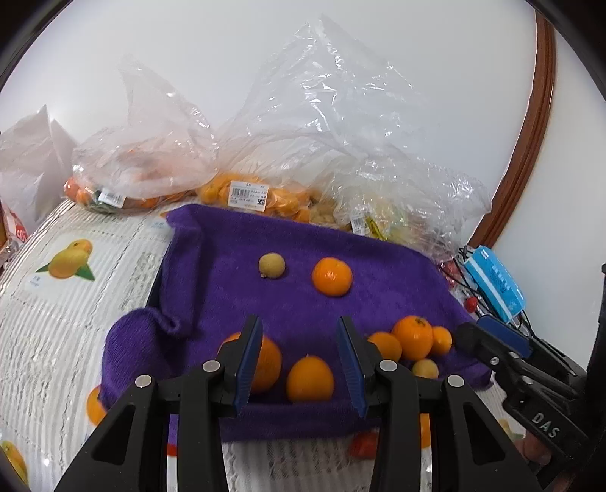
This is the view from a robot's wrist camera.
Depth-wise, the purple towel at (378, 249) or the lone orange at (332, 276): which comes first?
The lone orange.
Which object, the blue box at (496, 284) or the tan round fruit at (272, 265), has more distance to the camera?
The blue box.
In this photo, does the surface at (328, 285) lie less than 0.14 meters from the point the shot was taken from?
Nope.
